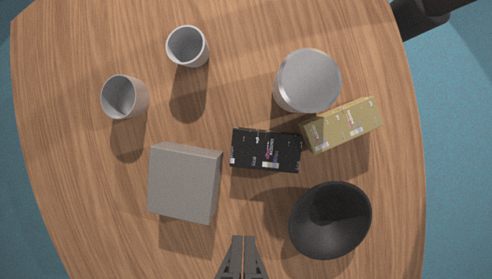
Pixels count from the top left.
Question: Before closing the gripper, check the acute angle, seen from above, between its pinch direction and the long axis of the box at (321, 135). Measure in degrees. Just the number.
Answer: 25

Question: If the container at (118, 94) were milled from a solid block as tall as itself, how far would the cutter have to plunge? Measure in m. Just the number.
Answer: 0.043

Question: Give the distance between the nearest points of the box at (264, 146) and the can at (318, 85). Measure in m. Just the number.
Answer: 0.030

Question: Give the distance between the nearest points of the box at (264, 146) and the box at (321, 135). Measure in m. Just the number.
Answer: 0.004

